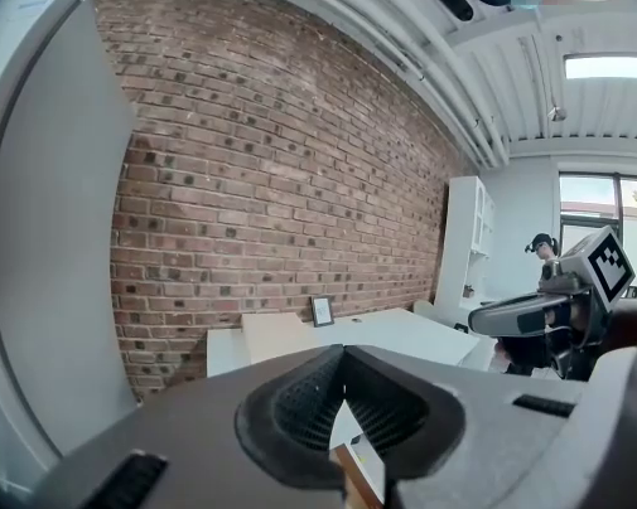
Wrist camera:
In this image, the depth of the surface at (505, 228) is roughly 181.8cm.
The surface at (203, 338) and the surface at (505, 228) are 321.0cm apart.
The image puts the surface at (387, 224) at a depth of 114.9cm.
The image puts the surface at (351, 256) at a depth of 102.6cm.
